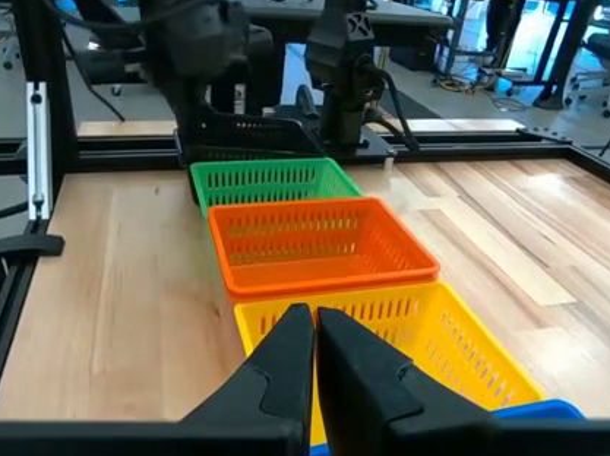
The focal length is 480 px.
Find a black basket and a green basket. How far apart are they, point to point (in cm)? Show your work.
Black basket: at (228, 136), depth ≈ 54.7 cm
Green basket: at (297, 179), depth ≈ 49.2 cm
Offset across the image ≈ 9.5 cm
Depth offset = 54.7 - 49.2 = 5.5 cm
Total distance = √(offset across the image² + depth offset²) = √(9.5² + 5.5²) = 11.0 cm
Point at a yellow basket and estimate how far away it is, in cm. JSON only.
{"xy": [414, 314], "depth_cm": 33.6}
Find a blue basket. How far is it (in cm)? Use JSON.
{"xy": [558, 405], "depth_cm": 24.0}
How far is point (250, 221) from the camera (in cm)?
39.7
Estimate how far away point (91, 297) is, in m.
0.381
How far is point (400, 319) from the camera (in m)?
0.336
